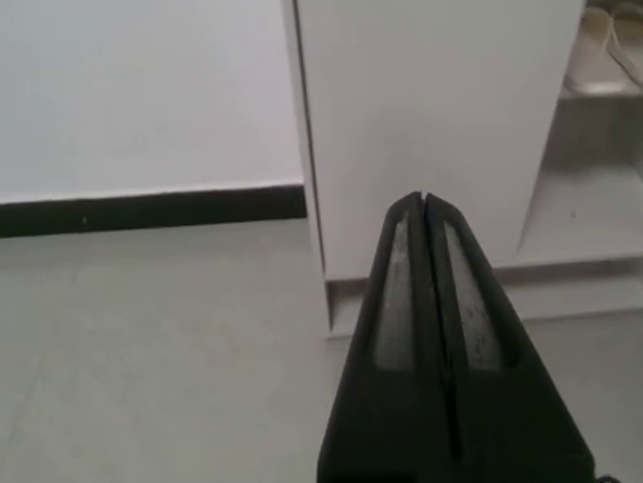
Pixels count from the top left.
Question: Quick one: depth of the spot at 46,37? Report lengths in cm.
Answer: 71.7

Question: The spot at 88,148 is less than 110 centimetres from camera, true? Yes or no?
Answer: Yes

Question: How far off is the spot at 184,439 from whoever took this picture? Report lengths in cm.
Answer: 68.8

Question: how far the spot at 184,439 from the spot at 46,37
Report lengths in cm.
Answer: 55.0

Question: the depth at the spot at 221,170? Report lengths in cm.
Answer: 86.9

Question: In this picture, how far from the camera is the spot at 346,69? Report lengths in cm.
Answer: 44.5

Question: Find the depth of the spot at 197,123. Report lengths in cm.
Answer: 80.7

